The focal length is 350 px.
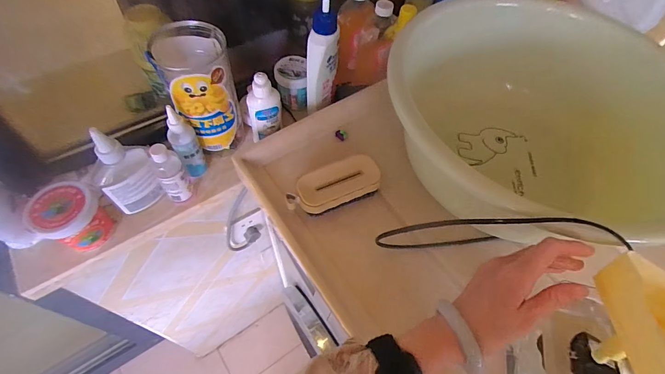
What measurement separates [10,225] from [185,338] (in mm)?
579

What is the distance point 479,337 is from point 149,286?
618mm

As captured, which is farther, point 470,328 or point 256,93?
point 256,93

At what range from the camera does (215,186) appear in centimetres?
61.0

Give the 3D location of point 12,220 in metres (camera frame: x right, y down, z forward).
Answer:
(-0.493, 0.052, 0.533)

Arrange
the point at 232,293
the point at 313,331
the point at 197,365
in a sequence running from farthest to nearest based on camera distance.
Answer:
the point at 197,365 > the point at 232,293 > the point at 313,331

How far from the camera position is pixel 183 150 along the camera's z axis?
0.531 m

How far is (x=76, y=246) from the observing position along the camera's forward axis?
0.468 meters

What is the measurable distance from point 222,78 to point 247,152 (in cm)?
11.3

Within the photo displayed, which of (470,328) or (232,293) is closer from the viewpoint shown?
(470,328)

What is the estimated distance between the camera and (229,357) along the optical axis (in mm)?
1253

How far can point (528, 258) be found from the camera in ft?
0.987

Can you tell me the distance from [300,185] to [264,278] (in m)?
0.590

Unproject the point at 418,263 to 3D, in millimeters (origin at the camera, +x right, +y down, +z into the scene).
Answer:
(118, 105, 473)

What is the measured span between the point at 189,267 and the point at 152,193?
24.8 cm

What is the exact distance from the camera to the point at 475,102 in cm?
55.8

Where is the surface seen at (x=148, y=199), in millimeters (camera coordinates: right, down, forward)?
(-282, 19, 530)

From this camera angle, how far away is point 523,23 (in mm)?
504

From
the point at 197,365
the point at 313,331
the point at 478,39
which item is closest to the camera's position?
the point at 478,39

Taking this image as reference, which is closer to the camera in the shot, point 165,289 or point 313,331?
point 313,331

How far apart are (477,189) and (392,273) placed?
0.581 feet

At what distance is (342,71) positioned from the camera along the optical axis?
69.1 centimetres

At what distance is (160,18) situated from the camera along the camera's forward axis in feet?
1.797
